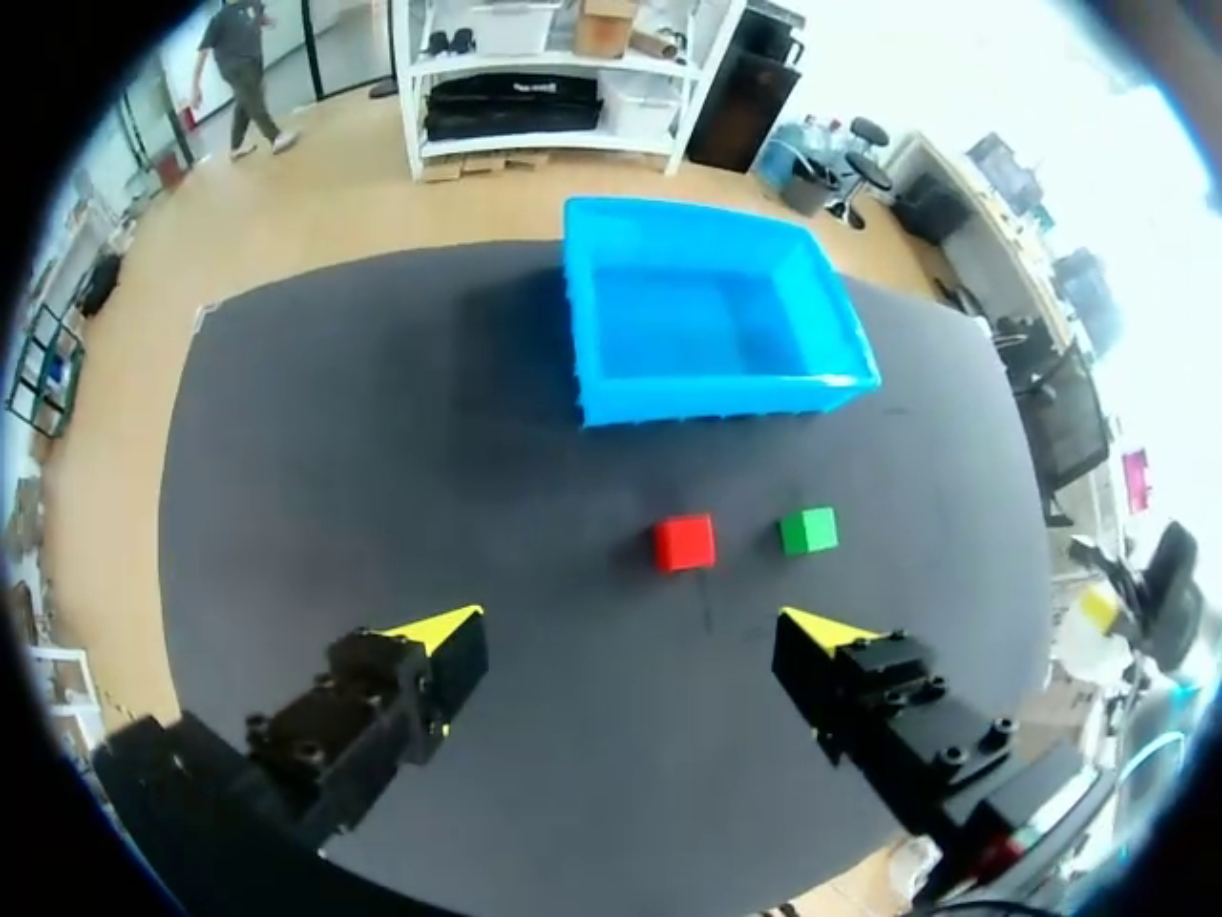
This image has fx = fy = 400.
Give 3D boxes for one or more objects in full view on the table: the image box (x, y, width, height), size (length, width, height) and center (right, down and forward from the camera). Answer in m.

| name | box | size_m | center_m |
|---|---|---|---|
| red cube | [655, 514, 61, 59] | [0.032, 0.032, 0.029] | [0.046, 0.056, 0.252] |
| green cube | [779, 506, 59, 50] | [0.036, 0.032, 0.029] | [0.143, 0.054, 0.269] |
| blue plastic bin | [563, 199, 317, 227] | [0.235, 0.176, 0.073] | [0.081, -0.115, 0.288] |

